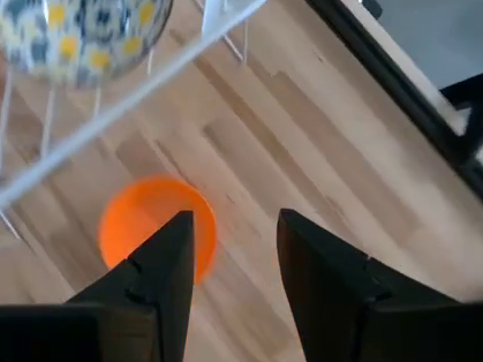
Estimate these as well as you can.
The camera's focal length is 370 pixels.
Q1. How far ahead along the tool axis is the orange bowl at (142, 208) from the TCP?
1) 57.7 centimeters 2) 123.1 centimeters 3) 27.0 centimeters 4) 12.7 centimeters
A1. 3

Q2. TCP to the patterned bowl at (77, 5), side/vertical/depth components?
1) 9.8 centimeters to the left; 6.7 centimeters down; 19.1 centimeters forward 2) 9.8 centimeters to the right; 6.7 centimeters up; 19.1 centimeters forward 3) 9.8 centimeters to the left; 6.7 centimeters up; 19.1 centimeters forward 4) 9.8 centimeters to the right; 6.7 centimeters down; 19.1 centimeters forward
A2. 3

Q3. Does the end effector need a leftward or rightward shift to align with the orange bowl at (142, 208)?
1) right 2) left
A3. 2

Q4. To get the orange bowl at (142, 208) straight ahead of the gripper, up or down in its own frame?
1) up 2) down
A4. 2

